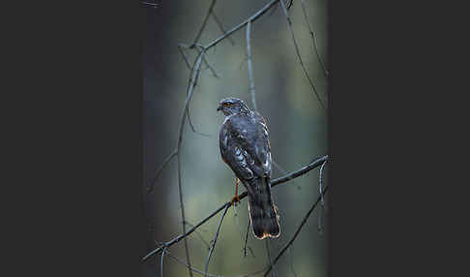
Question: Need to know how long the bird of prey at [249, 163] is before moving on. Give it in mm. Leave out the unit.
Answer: 320

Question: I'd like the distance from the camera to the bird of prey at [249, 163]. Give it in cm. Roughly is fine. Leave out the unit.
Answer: 143

